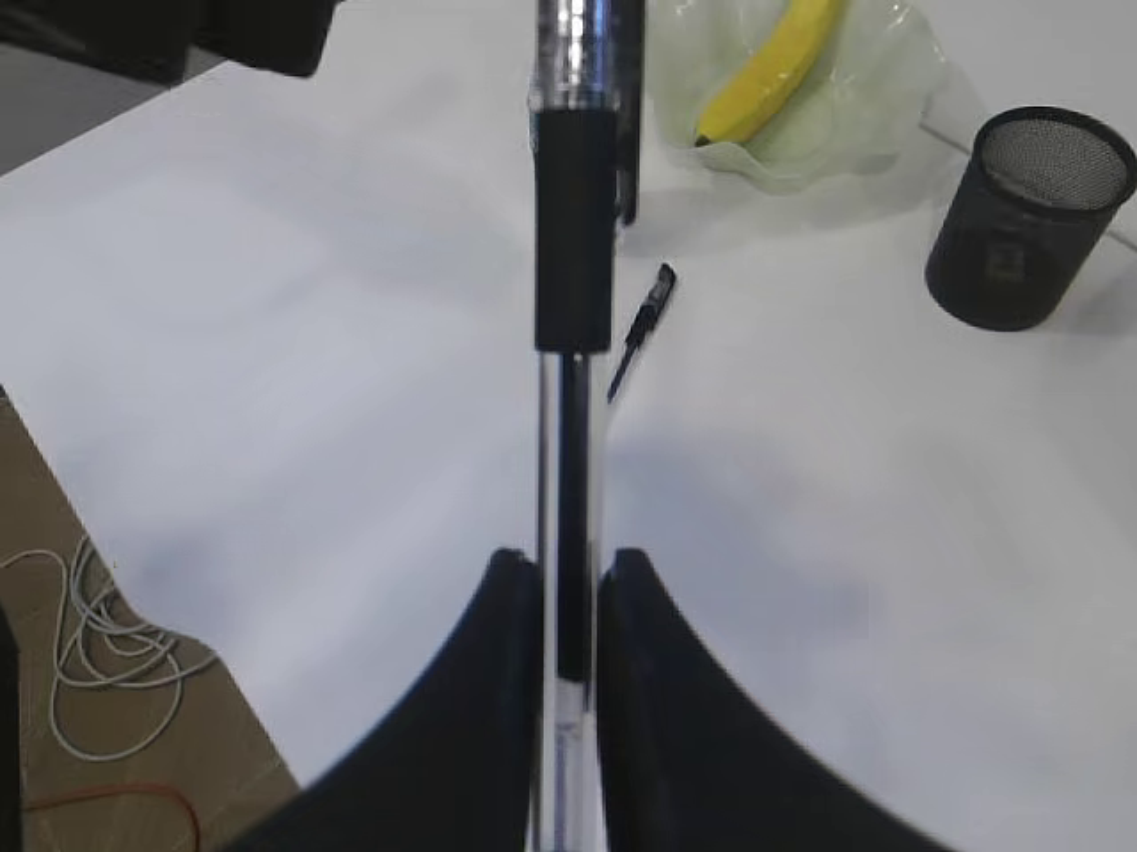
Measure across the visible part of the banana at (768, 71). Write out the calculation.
Physical span: about 3.9 cm
Opposite edges: (752, 58), (793, 91)
Apparent span = sqrt((793 - 752)^2 + (91 - 58)^2) = 53 px
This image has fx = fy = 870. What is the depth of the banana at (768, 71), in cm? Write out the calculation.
Depth = focal length * physical span / apparent span = 870 * 3.9 / 53 = 64.0 cm
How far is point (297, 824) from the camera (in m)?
0.063
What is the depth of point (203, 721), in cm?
127.6
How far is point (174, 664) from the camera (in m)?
1.325
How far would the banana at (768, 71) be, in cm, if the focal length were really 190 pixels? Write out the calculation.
Depth = focal length * physical span / apparent span = 190 * 3.9 / 53 = 14.0 cm
